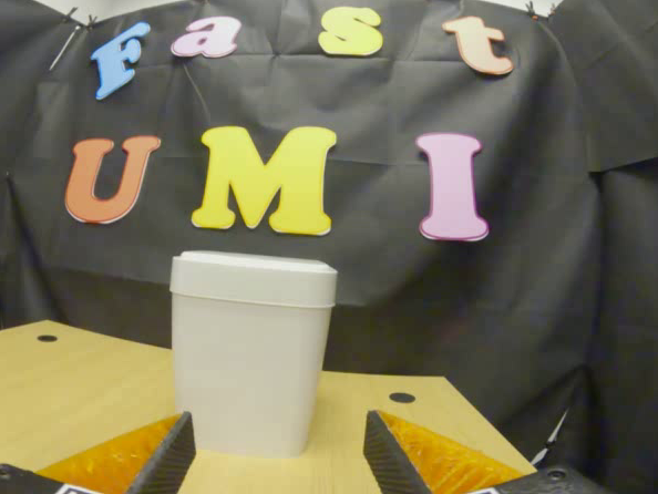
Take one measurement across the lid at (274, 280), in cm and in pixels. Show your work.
True size: about 18.7 cm
Edges: (172, 272), (334, 286)
Size in the image = sqrt((334 - 172)^2 + (286 - 272)^2) = 163 px
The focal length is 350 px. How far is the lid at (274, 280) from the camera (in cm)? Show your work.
Depth = focal length * true size / size in the image = 350 * 18.7 / 163 = 40.2 cm
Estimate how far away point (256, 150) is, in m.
0.834
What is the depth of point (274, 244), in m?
0.829
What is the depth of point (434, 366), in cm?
76.2
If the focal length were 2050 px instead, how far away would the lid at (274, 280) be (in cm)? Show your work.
Depth = focal length * true size / size in the image = 2050 * 18.7 / 163 = 235.2 cm
